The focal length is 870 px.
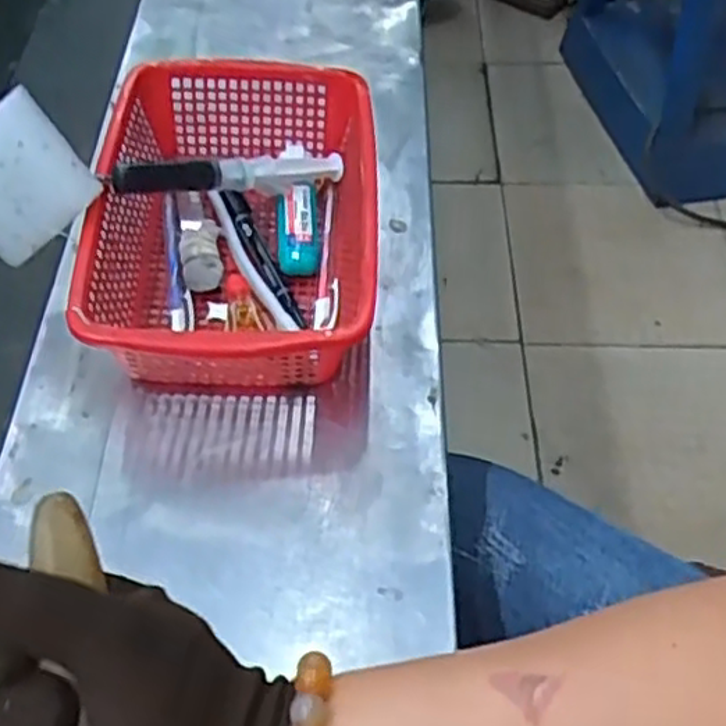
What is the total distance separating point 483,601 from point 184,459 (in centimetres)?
17.7

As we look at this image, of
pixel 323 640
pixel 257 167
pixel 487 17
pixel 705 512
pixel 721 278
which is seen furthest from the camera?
pixel 487 17

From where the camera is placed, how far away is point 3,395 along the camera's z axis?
0.48 m

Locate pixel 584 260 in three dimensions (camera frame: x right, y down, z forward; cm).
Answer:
(39.9, -18.5, 158.5)

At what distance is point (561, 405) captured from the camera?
1.42 metres

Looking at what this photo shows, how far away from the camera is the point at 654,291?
5.009 ft

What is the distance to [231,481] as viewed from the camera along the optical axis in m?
0.44

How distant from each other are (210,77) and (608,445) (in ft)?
3.33

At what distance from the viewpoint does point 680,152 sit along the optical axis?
161.0 centimetres

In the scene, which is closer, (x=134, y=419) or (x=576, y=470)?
(x=134, y=419)

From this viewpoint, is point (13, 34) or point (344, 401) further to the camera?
point (13, 34)

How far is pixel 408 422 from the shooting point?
459mm

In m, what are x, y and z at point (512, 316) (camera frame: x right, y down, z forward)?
(0.255, -0.080, 1.500)

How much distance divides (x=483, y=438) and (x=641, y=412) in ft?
0.84

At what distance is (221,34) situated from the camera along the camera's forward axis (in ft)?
2.17

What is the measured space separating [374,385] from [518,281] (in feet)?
3.69

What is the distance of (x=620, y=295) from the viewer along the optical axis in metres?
1.53

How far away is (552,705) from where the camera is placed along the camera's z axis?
266mm

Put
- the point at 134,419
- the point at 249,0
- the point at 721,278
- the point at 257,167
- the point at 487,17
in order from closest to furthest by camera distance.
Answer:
the point at 134,419
the point at 257,167
the point at 249,0
the point at 721,278
the point at 487,17

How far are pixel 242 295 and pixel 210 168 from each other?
0.07 meters

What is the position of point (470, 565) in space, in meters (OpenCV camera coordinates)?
(0.059, 0.111, 0.484)

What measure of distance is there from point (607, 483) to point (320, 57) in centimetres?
90.5

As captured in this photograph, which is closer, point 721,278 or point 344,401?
point 344,401
